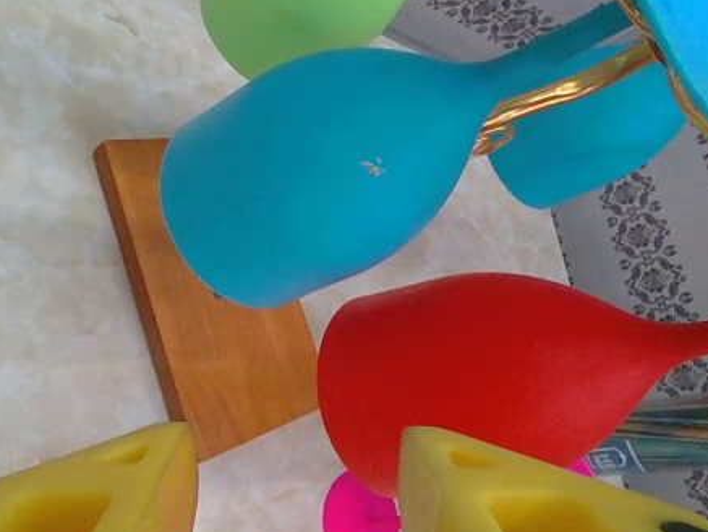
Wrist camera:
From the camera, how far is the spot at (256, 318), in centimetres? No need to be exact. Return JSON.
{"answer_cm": 44}
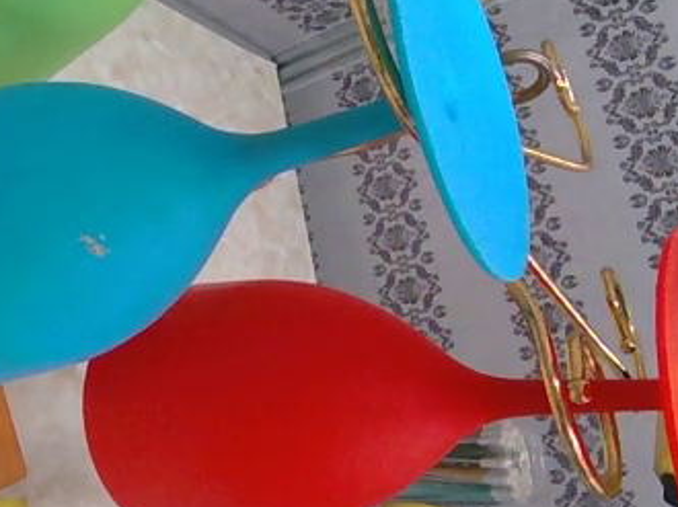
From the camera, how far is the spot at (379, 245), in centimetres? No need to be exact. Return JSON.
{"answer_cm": 93}
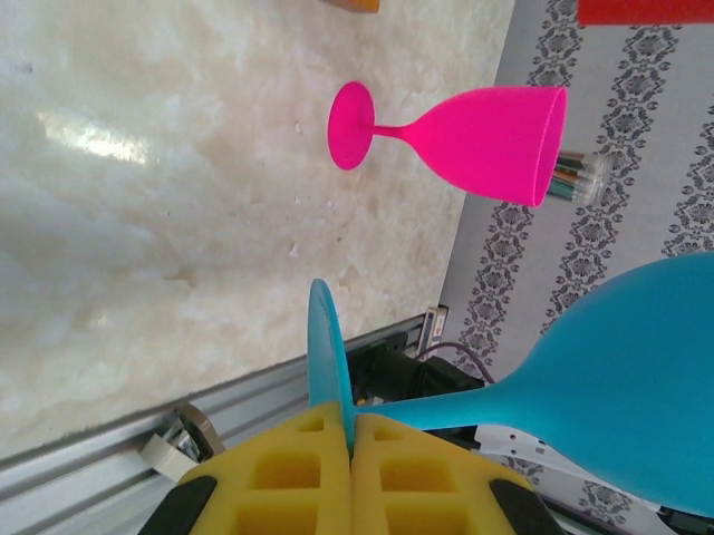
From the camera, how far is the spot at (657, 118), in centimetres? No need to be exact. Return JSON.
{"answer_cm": 67}
